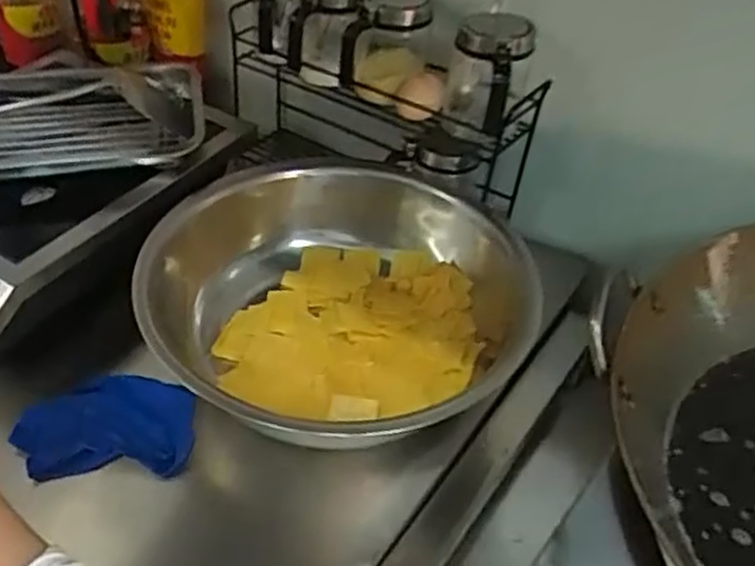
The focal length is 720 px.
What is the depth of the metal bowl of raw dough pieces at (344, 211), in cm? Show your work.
Opposite edges: (132, 304), (542, 304)
Real span ~ 40.5 cm
Span in the image = 542 - 132 = 410 px
Depth = focal length * real span / span in the image = 720 * 40.5 / 410 = 71.1 cm
